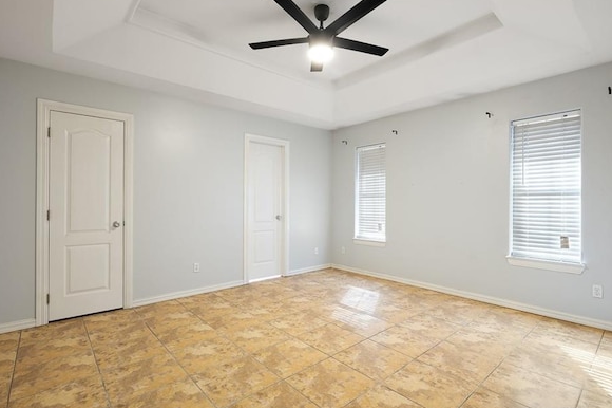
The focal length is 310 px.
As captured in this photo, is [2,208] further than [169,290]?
No

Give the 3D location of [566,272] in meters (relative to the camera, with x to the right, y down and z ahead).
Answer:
(2.76, 0.72, 3.18)

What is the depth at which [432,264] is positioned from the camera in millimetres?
4401

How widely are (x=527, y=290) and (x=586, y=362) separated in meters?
1.20

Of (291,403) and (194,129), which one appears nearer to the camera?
(291,403)

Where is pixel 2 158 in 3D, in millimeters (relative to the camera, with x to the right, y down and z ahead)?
(-2882, -435, 3103)

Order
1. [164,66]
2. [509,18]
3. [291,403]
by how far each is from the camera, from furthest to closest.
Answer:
[164,66]
[509,18]
[291,403]

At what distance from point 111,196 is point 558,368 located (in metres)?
4.57

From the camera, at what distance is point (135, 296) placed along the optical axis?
12.5ft

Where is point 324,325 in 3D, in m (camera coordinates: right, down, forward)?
(0.19, 1.24, 3.16)

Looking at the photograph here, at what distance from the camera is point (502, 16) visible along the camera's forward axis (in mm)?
2671

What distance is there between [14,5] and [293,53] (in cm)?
251

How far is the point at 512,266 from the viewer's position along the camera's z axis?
3606 mm

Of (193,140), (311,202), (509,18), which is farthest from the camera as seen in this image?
(311,202)

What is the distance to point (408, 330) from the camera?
9.83 ft

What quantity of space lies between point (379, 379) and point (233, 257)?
9.81ft

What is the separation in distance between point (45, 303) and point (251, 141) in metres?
3.12

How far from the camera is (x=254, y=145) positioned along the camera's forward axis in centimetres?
496

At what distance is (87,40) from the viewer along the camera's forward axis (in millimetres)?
3068

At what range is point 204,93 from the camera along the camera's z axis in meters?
3.97

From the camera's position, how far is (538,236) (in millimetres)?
3447

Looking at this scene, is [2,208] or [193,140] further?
[193,140]

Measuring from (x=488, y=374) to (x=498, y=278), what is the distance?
1868 millimetres
